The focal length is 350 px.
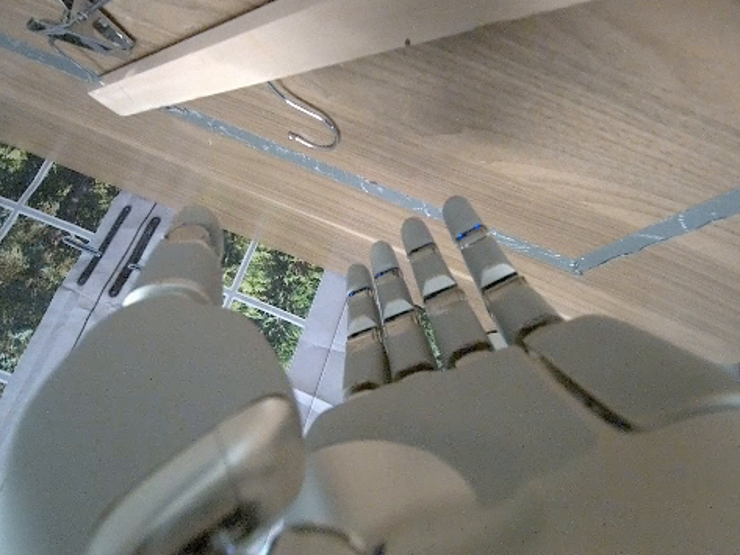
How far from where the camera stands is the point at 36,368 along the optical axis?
1.446 feet

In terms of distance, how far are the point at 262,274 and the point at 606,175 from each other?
0.44 metres

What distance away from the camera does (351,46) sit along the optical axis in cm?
15.6

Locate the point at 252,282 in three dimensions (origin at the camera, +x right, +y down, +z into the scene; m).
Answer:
(-0.179, 0.007, 0.523)

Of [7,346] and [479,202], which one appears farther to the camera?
[7,346]

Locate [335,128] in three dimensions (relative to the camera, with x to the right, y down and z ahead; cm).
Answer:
(-2.4, -9.2, 23.6)

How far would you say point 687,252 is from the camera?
0.24 m

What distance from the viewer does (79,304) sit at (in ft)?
1.54

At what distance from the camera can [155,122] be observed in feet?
1.02

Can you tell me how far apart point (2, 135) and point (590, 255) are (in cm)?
75.1

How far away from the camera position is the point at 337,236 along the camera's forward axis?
1.345 feet

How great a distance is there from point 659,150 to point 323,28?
0.556ft

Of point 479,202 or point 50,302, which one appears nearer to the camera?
point 479,202

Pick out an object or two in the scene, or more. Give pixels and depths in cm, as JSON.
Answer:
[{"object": "rod", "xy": [329, 41], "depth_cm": 15.7}]

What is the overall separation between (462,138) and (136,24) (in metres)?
0.21

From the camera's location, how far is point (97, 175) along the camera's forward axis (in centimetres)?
50.9

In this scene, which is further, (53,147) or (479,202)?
(53,147)

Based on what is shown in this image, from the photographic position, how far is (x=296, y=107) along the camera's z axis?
0.23 m
